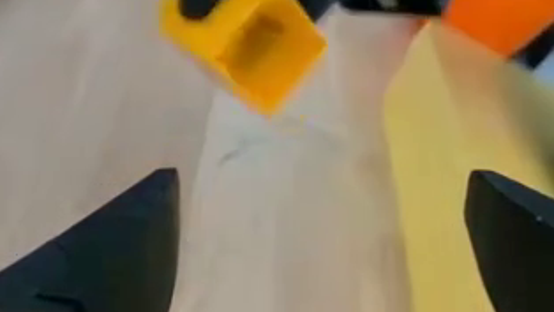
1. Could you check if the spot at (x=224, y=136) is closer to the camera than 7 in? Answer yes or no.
no
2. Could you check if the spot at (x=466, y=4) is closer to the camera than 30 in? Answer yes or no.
yes
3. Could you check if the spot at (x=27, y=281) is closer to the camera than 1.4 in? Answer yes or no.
no
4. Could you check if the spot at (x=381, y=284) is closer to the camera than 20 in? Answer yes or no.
yes
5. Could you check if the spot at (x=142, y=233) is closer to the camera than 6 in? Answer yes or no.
yes
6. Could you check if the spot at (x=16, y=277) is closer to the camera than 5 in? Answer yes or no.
yes
